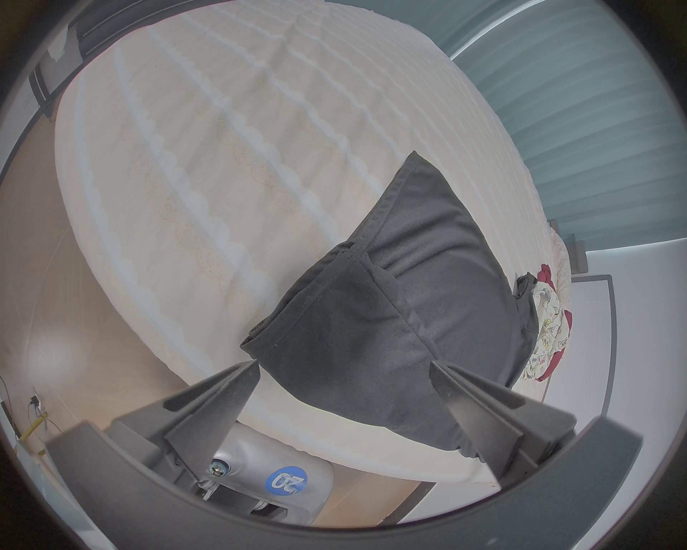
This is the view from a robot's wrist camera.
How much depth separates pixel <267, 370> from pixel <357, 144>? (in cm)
6.2

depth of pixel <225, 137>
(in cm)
12.7

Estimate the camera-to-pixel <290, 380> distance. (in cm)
13.1

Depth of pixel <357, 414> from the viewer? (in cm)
15.3

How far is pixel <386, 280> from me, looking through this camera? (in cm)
17.5

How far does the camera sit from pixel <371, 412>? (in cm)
15.8

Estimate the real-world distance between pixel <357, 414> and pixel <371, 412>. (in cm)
1.6

